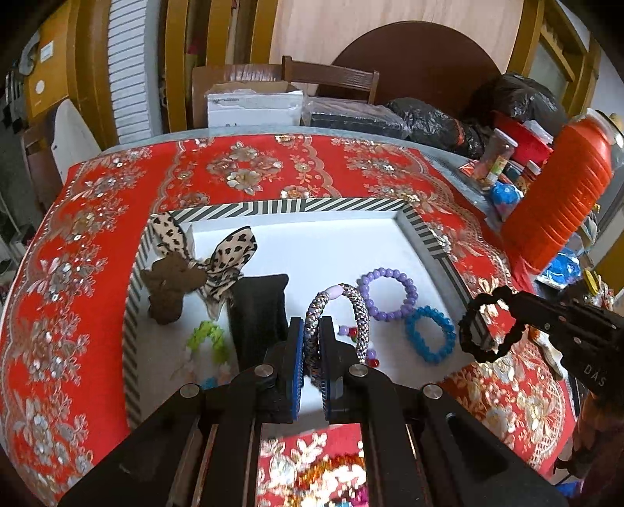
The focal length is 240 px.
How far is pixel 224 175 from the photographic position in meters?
0.345

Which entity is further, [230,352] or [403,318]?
[403,318]

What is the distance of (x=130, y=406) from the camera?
0.359 feet

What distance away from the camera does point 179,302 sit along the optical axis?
0.185m

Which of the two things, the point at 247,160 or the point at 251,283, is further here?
the point at 247,160

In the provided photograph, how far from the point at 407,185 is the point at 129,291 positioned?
0.457 metres

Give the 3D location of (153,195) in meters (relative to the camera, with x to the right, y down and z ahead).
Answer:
(-0.241, -0.101, 0.296)

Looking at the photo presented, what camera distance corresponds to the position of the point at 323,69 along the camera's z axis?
2.215 feet

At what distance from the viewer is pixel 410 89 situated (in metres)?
0.872

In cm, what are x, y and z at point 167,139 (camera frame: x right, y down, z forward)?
(-33.0, -27.9, 42.0)

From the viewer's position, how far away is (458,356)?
0.211 meters

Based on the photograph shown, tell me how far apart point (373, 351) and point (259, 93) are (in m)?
0.619

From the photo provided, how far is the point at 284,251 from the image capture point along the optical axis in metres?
0.261

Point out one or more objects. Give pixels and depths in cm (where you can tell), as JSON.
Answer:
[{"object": "purple bead bracelet", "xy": [390, 288]}, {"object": "black pouch", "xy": [257, 307], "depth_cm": 18.0}, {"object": "blue bracelet", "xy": [429, 339]}, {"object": "leopard bow", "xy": [222, 257], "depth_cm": 19.7}, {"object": "silver braided bracelet", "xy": [357, 307]}, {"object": "tall orange thermos", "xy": [562, 194]}]

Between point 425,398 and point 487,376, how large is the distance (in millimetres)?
232

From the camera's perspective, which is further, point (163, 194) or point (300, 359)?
point (163, 194)

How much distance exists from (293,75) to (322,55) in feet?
0.975

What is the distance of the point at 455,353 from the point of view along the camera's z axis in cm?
21.3
